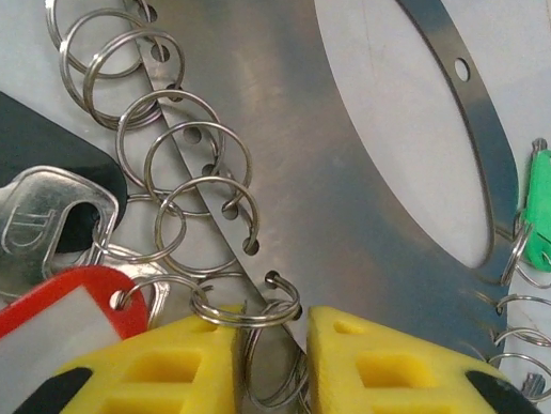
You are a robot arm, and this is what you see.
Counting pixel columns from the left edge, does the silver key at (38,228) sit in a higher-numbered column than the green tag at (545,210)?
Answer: no
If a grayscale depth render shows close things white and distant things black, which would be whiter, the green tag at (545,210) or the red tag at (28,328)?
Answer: the red tag
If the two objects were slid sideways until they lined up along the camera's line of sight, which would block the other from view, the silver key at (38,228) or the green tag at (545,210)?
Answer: the silver key
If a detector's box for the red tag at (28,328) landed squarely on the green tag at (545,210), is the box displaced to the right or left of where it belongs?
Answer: right
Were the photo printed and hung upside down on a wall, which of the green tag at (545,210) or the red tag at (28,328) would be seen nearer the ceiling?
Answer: the red tag
